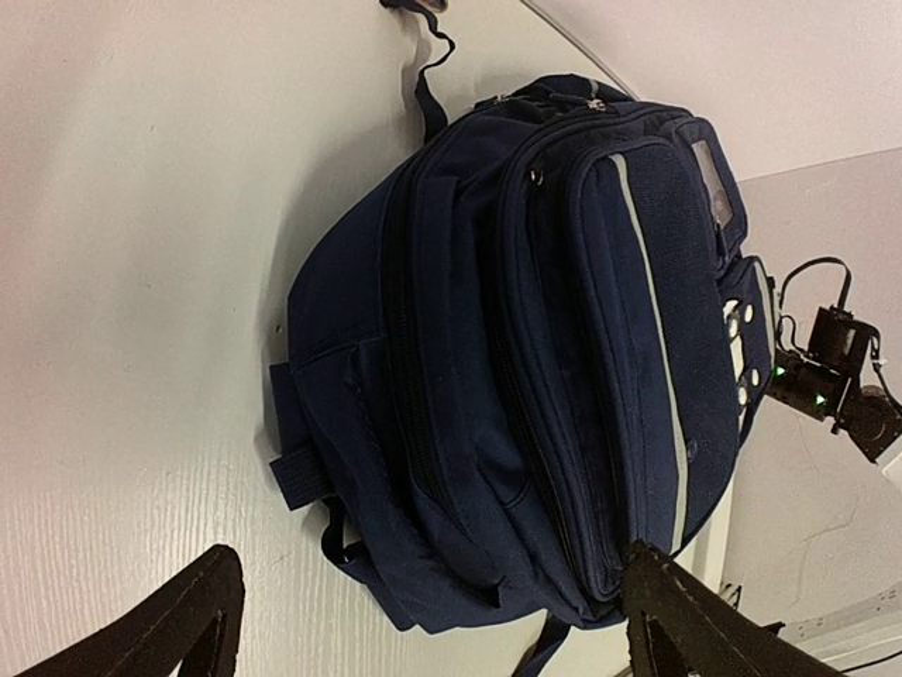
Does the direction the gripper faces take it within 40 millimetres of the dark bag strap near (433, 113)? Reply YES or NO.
NO

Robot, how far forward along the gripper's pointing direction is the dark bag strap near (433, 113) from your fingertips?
27.7 centimetres

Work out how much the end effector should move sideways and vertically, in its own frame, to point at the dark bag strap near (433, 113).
left 0.5 centimetres and up 8.9 centimetres

